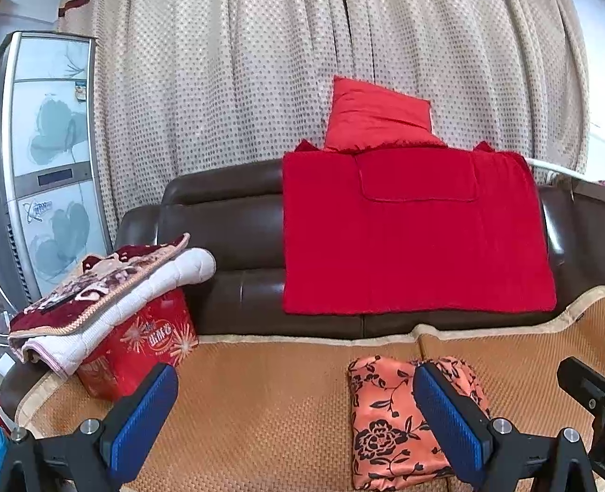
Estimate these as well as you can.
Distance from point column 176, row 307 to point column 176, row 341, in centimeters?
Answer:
9.1
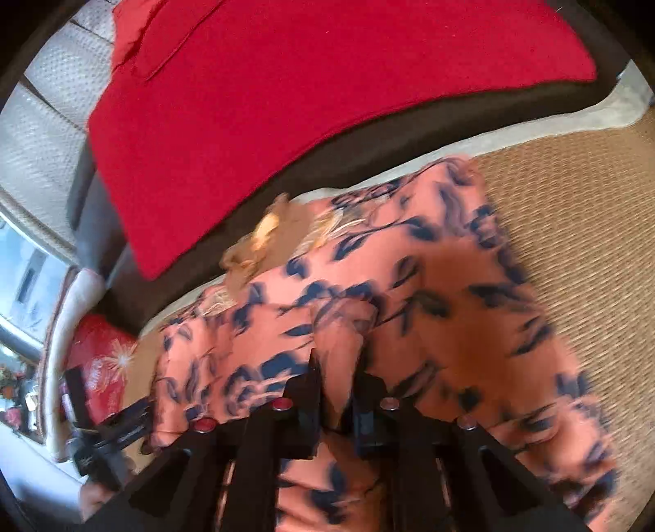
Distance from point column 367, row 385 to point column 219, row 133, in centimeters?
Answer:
30.9
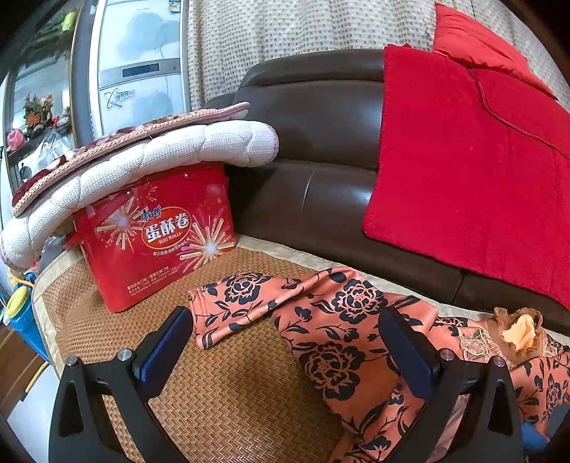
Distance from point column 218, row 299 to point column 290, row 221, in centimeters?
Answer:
22.2
